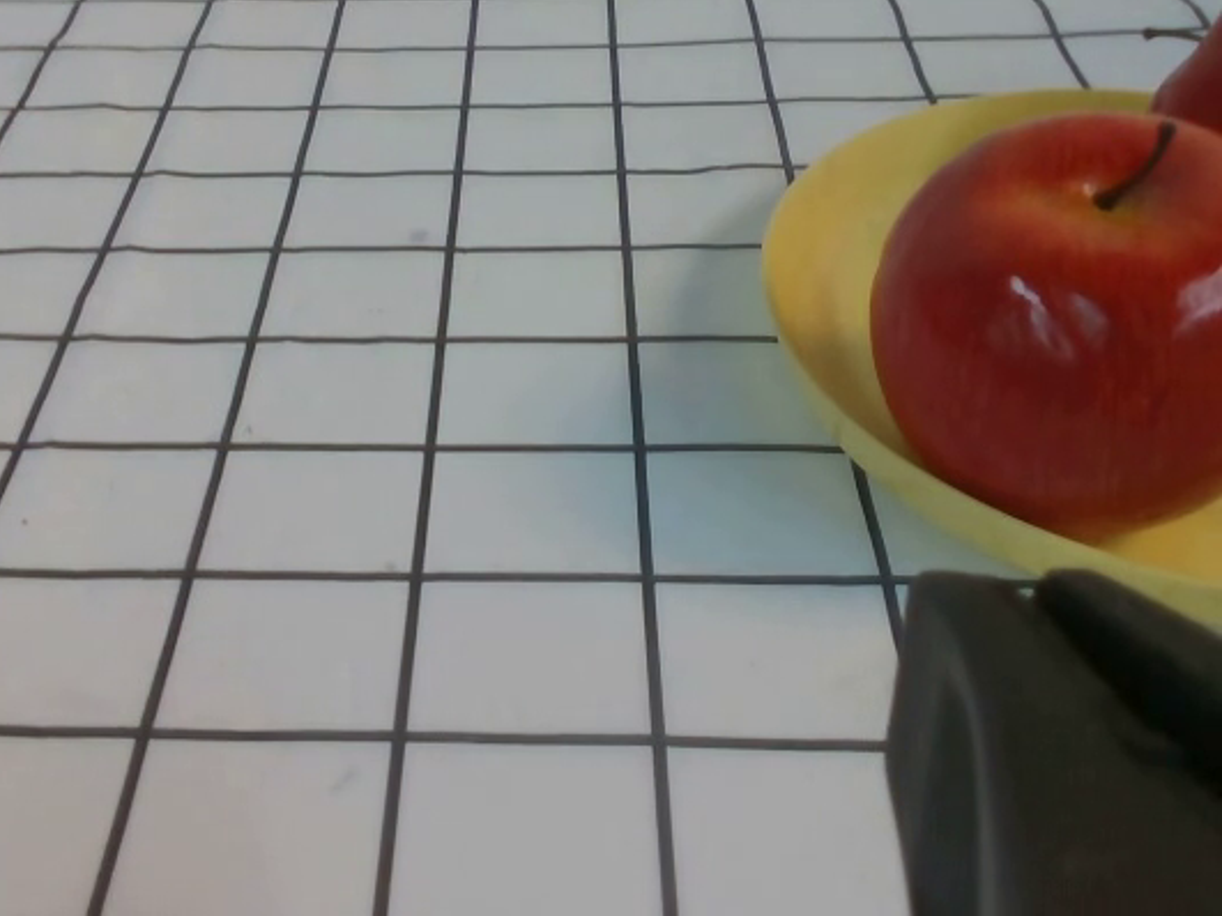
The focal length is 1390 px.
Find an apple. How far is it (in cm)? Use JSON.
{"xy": [1045, 307], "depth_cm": 24.7}
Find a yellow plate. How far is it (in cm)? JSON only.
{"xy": [836, 215], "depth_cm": 36.5}
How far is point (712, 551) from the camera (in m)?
0.292
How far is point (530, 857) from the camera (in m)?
0.241
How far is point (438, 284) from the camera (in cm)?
37.0
